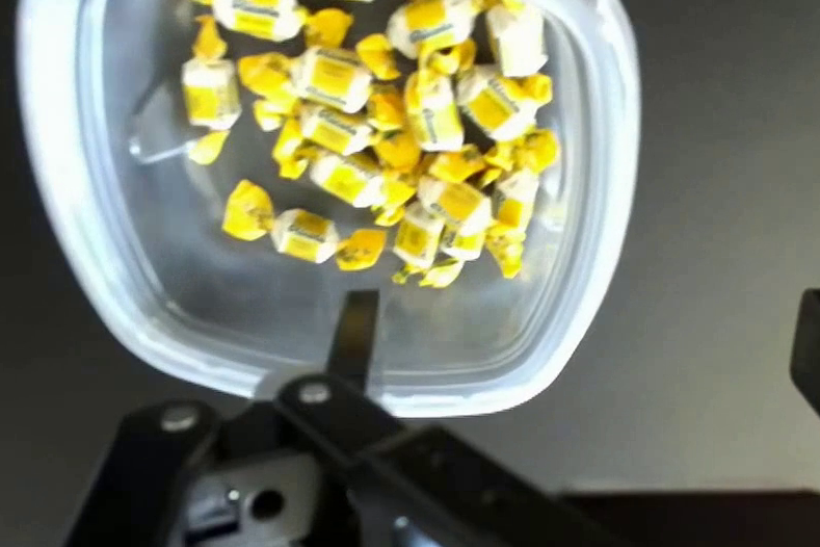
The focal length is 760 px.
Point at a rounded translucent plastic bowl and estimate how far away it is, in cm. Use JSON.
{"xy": [218, 308], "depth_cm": 30.7}
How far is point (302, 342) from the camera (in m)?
0.313
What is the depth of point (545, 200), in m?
0.274
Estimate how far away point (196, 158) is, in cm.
28.0
